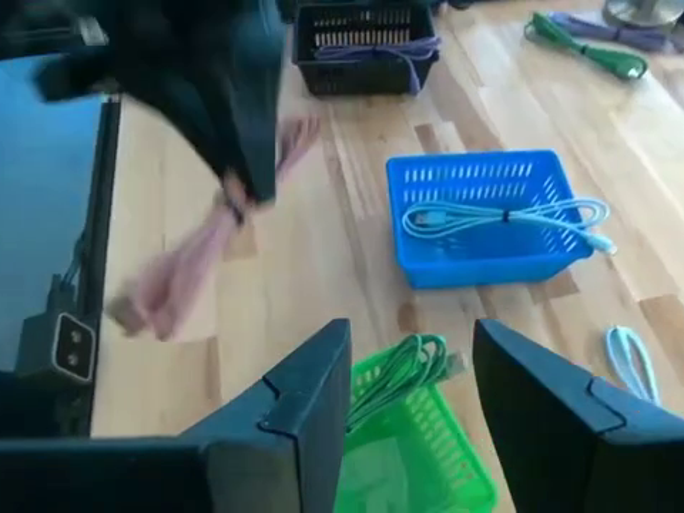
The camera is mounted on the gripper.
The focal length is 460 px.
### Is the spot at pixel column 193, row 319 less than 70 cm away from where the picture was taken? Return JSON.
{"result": true}

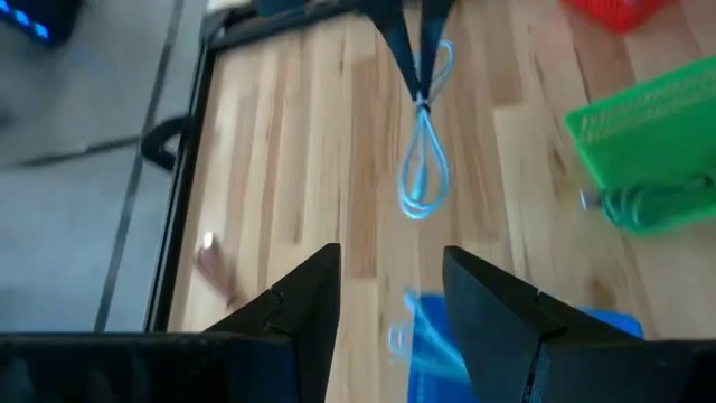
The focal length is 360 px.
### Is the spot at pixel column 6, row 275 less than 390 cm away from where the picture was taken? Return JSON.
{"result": true}

